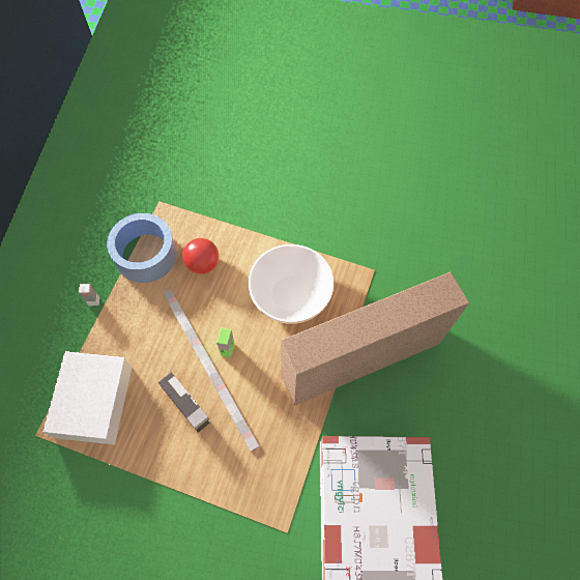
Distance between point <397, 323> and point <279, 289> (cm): 25
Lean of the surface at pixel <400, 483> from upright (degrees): 90
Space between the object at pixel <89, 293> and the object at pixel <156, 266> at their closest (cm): 5
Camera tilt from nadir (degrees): 24
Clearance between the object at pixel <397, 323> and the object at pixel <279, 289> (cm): 5
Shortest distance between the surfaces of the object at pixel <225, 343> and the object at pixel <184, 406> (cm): 7
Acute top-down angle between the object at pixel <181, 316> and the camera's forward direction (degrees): 32
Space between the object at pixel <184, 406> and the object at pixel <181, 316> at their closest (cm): 3
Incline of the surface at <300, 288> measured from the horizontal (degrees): 1
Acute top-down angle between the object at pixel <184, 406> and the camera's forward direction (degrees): 42
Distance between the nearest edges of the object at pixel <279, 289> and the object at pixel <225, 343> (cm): 5
